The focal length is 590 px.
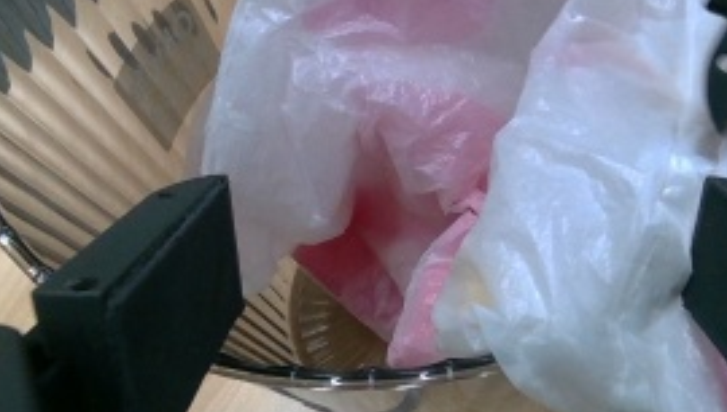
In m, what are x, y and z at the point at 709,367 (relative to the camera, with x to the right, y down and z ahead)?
(0.058, 0.027, 0.090)

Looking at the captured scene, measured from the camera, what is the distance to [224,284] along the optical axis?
0.336 ft

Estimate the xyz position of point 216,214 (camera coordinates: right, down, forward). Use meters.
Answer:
(-0.023, 0.001, 0.098)

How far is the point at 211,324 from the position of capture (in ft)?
0.319

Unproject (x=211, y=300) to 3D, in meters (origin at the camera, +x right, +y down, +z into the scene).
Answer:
(-0.024, 0.015, 0.097)

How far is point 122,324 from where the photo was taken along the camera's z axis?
72mm

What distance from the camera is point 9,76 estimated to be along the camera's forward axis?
0.579 ft

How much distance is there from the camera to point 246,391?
35.3 cm

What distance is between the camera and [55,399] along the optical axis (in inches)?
2.83

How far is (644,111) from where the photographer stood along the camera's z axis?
0.353 ft

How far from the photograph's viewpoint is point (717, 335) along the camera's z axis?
0.277ft

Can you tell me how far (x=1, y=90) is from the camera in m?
0.173
